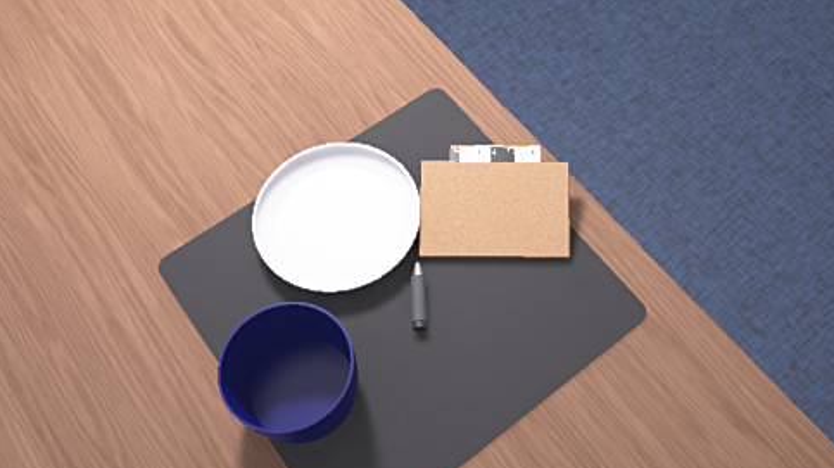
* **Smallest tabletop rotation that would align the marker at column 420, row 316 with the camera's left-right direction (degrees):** 88 degrees
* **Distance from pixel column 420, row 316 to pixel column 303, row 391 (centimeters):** 15 cm
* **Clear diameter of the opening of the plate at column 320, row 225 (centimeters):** 19 cm
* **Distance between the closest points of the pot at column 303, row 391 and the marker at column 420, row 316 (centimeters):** 7 cm
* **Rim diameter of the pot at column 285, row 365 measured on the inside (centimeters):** 13 cm
